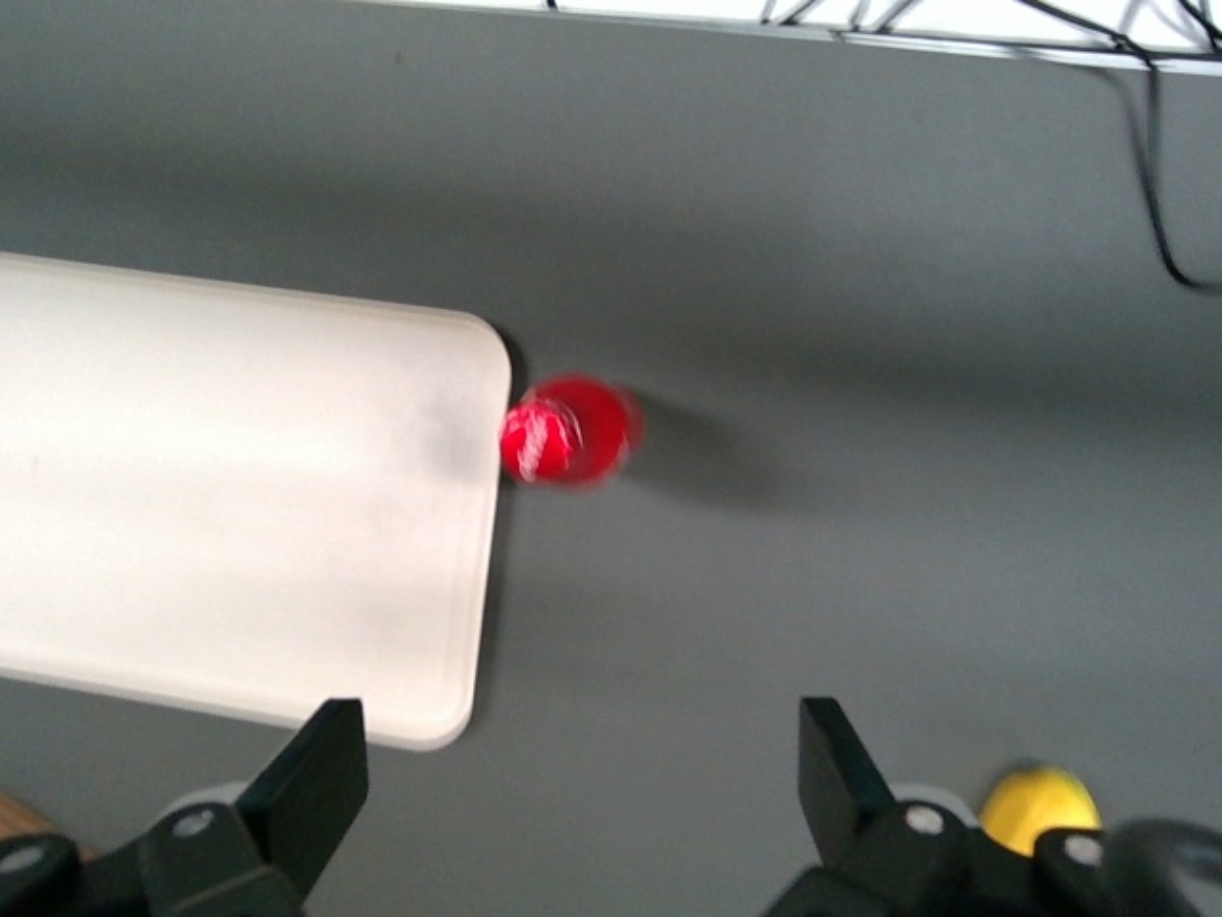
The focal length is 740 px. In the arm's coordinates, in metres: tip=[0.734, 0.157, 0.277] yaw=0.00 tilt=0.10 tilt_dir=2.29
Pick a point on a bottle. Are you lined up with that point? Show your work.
Bottle: at (575, 428)
Spot straight below the gripper: (637, 525)
Offset right in the picture ~ -0.015 m
Offset up in the picture ~ 0.059 m
Picture right, in the arm's axes = (cos(yaw), sin(yaw)) = (cos(0.00), sin(0.00)) = (1.000, 0.000)
Picture up, in the arm's axes = (-sin(yaw), cos(yaw)) = (0.000, 1.000)
Move = offset right * picture right + offset up * picture up = -0.015 * (1.000, 0.000) + 0.059 * (0.000, 1.000) = (-0.015, 0.059) m
Target = tip + move = (0.734, 0.157) + (-0.015, 0.059) = (0.719, 0.216) m
Distance to move = sqrt((-0.015)**2 + 0.059**2) = 0.061 m
Lined up (within 0.02 m)? 0.061 >= 0.02, so no
